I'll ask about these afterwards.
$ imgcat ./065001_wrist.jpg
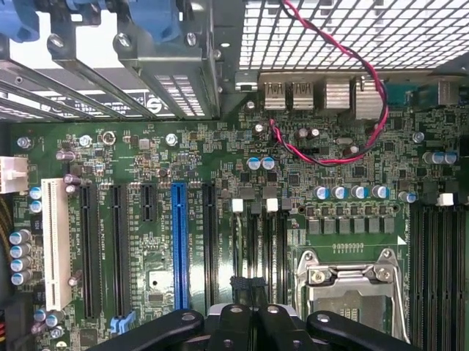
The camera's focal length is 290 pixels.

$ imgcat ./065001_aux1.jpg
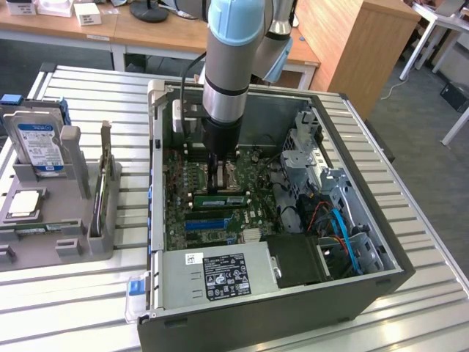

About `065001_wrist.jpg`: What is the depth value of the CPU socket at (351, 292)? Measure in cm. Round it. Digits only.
20
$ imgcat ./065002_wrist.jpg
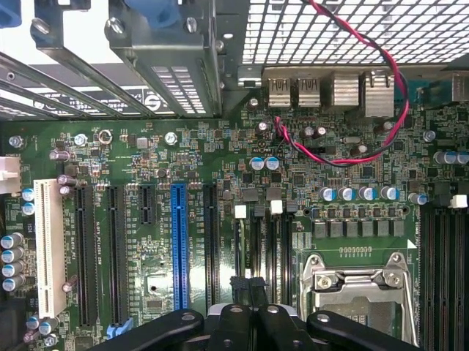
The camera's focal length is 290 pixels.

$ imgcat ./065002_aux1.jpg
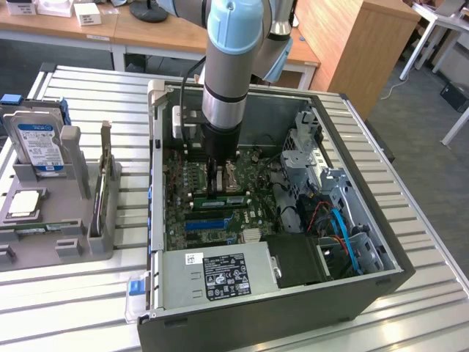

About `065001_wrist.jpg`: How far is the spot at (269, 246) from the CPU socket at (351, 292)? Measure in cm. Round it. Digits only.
7
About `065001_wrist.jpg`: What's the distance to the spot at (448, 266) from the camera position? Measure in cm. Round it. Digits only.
20
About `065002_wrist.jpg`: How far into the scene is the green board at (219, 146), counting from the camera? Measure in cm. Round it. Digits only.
19
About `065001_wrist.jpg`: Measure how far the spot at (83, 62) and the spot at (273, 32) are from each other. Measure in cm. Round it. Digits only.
7
